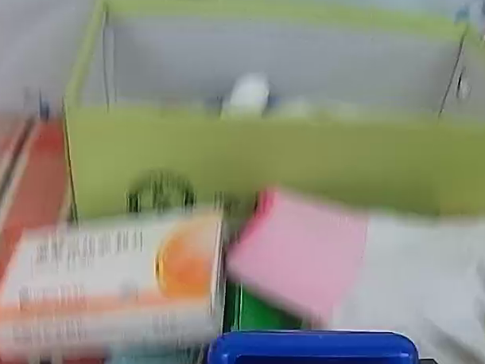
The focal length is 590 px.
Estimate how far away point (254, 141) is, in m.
0.286
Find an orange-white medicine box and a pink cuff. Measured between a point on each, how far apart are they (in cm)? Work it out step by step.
Orange-white medicine box: pixel (95, 287), depth: about 24.6 cm
Pink cuff: pixel (299, 254), depth: about 26.3 cm
Offset across the image: about 9.0 cm
Depth offset = 26.3 - 24.6 = 1.7 cm
Distance = sqrt(offset across the image^2 + depth offset^2) = sqrt(9.0^2 + 1.7^2) = 9.2 cm
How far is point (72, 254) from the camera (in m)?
0.264
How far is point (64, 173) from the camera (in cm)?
35.8
